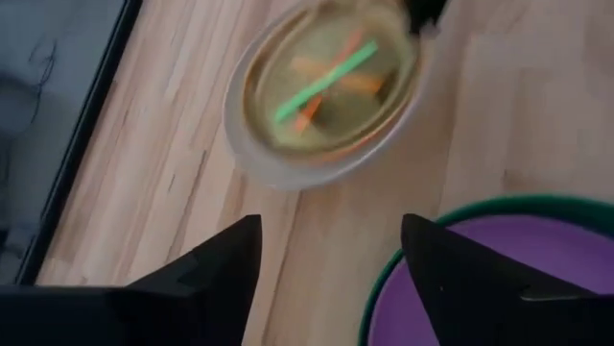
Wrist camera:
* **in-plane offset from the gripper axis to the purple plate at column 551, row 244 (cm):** right by 16.0, then down by 6.3
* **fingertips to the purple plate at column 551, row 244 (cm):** 19.4
